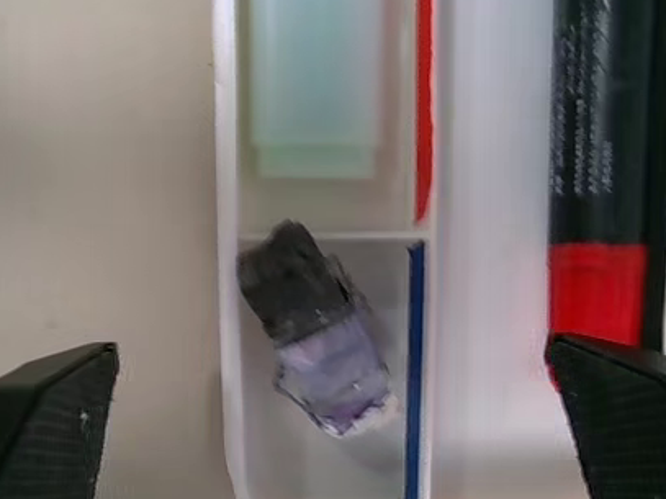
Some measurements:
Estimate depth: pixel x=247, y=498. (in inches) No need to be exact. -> ~5 inches
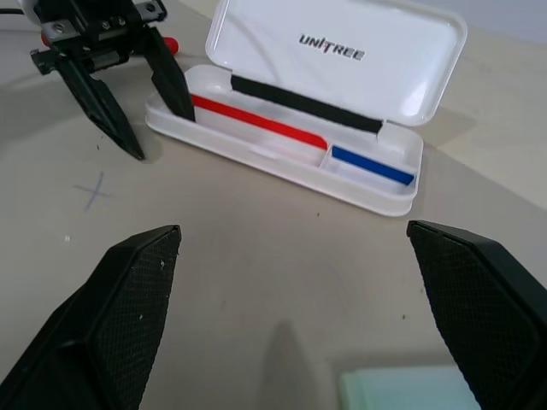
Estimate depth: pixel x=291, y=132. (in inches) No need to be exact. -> ~11 inches
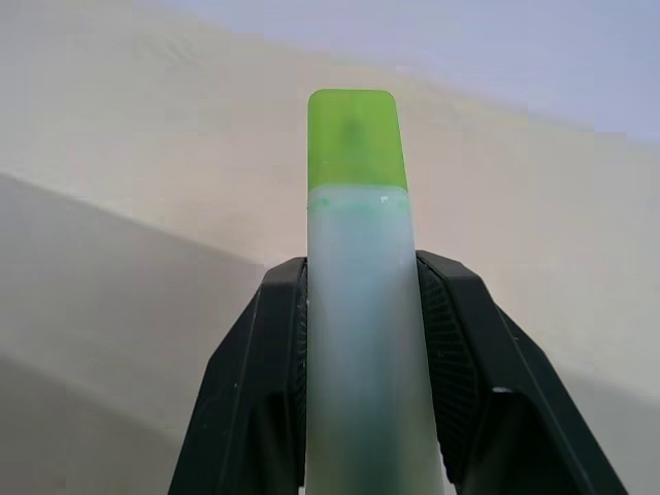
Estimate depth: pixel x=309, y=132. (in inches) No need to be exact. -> ~4 inches
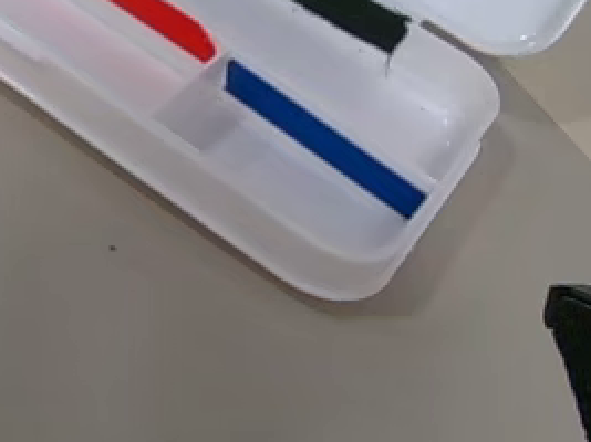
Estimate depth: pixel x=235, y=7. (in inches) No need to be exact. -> ~9 inches
